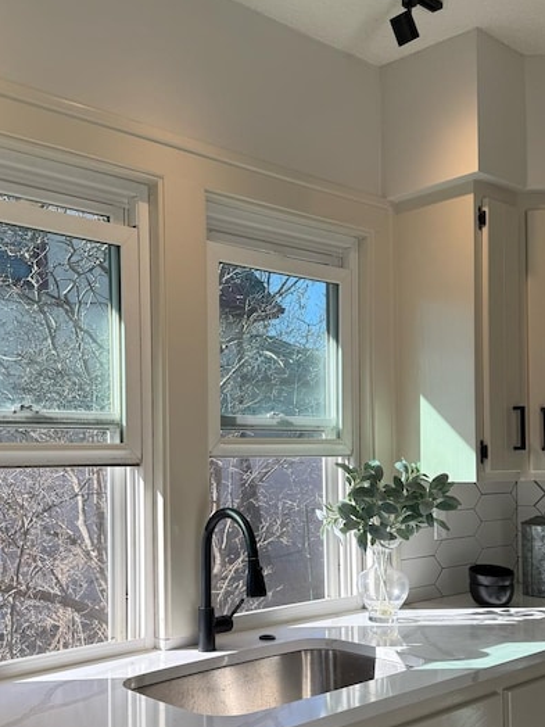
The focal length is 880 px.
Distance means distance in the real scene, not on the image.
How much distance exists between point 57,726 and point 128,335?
1.01m

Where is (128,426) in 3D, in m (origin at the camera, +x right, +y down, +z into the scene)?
(-0.37, 0.16, 2.22)

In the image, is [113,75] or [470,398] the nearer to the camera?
[113,75]

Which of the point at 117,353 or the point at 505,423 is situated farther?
the point at 505,423

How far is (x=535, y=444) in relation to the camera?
2.90m

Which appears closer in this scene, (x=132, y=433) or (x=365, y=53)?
(x=132, y=433)

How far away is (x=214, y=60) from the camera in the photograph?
2.48 meters

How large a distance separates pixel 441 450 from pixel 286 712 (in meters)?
1.32

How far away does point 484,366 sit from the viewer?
279cm

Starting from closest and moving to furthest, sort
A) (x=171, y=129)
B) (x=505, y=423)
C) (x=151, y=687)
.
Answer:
(x=151, y=687) → (x=171, y=129) → (x=505, y=423)

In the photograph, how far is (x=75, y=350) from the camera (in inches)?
84.2

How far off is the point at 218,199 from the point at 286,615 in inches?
48.0

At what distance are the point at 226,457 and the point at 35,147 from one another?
0.95 meters

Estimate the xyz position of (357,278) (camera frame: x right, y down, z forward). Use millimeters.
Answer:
(271, -271, 2899)

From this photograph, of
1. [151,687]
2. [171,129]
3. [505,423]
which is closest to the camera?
[151,687]

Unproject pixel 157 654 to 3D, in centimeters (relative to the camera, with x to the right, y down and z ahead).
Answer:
(-29, 74, 215)

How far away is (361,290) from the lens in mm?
2900

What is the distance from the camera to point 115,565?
7.22 feet

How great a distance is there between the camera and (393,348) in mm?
2957

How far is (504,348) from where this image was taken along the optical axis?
9.39 feet

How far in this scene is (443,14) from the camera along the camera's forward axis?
273cm

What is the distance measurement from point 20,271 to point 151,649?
101cm

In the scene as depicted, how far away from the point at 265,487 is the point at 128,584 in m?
0.58
